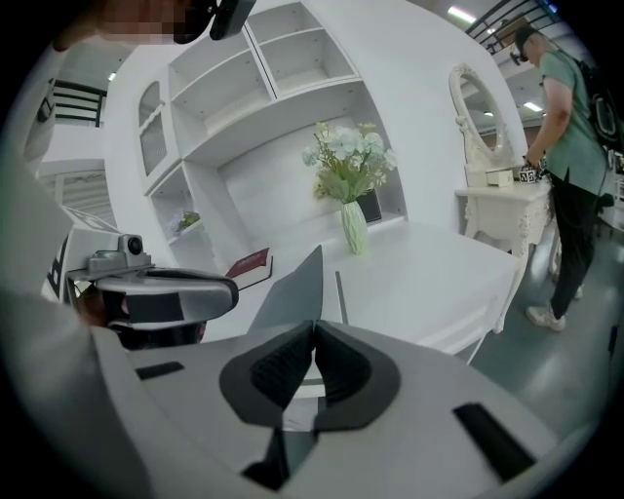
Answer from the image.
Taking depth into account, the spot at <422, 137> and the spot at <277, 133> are 584 mm apart.
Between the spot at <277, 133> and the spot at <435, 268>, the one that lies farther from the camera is the spot at <277, 133>.
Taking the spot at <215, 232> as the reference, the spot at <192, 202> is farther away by 153 mm.
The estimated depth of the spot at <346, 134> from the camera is 201 mm.
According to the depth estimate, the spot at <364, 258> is 331 mm from the camera.
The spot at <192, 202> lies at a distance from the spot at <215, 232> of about 394 mm.
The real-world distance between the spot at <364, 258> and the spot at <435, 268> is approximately 152 mm.
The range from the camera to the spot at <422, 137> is 378 mm.
